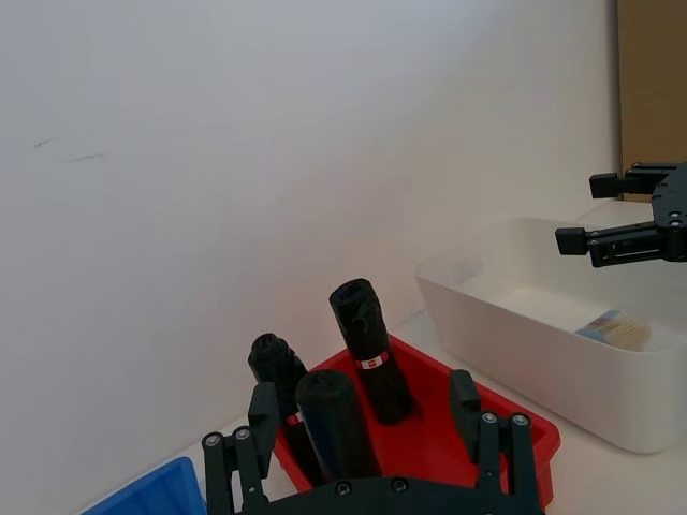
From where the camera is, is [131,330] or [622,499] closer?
[622,499]

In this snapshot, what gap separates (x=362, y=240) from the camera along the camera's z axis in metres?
0.58

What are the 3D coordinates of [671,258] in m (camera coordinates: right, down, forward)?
(0.193, 0.004, 0.247)

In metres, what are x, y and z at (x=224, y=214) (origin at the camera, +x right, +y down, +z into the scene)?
(-0.137, -0.043, 0.483)

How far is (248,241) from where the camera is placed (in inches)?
19.75

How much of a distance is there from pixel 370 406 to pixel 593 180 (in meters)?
0.30

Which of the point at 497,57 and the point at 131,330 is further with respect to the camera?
the point at 497,57

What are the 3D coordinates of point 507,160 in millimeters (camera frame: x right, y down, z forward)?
(259, -146, 674)

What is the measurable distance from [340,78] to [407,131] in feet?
0.39

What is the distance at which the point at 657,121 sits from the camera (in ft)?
2.31

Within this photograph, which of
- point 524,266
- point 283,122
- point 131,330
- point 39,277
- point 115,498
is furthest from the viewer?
point 524,266

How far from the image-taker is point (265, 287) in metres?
0.52

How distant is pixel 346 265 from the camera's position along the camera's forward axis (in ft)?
1.88

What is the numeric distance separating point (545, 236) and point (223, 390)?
0.46 metres

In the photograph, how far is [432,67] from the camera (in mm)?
577

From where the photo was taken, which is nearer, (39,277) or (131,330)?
(39,277)

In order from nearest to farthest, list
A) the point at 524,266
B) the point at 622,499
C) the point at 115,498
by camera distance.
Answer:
the point at 622,499 → the point at 115,498 → the point at 524,266

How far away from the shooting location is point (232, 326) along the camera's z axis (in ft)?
1.68

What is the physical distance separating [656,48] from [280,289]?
69.6 cm

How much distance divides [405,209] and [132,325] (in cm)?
37.4

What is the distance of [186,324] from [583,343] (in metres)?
0.40

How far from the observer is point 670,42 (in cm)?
64.7

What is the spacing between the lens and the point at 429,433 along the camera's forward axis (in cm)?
42.4
